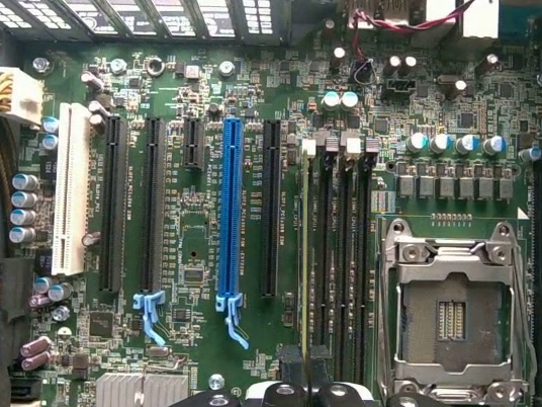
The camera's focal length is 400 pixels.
Prompt: What distance is there between the surface at x=330, y=272 and the bare CPU socket at x=449, y=317? Reply in plain English.
Response: The estimated distance from the bare CPU socket at x=449, y=317 to the surface at x=330, y=272 is 6.7 cm.

Prompt: At what distance from the camera does the bare CPU socket at x=449, y=317 appear? Reply in plain English.
Response: The estimated depth of the bare CPU socket at x=449, y=317 from the camera is 20.4 cm.

Prompt: Say the depth of the surface at x=270, y=353. Reply in plain English.
Response: The distance from the camera to the surface at x=270, y=353 is 20.9 cm.

Prompt: How far into the scene is the surface at x=349, y=297, counting from the camera? Reply in plain English.
Response: In camera coordinates, the surface at x=349, y=297 has a depth of 20.7 cm.

Prompt: In the actual world, the surface at x=417, y=5 is how far from the surface at x=270, y=353? Reply in plain English.
Response: The surface at x=417, y=5 and the surface at x=270, y=353 are 19.5 cm apart.

Prompt: Based on this photo, what's the distance between the surface at x=78, y=213 and the surface at x=502, y=81? Reply in plain English.
Response: As the crow flies, the surface at x=78, y=213 to the surface at x=502, y=81 is 23.7 cm.

Prompt: Estimate how far from the lens the surface at x=78, y=213 is. Reply in plain English.
Response: From the lens, the surface at x=78, y=213 is about 20.9 cm away.

Prompt: From this vantage point, how far off is the surface at x=156, y=67? Reply in plain English.
Response: From the viewpoint of this photo, the surface at x=156, y=67 is 21.8 cm away.

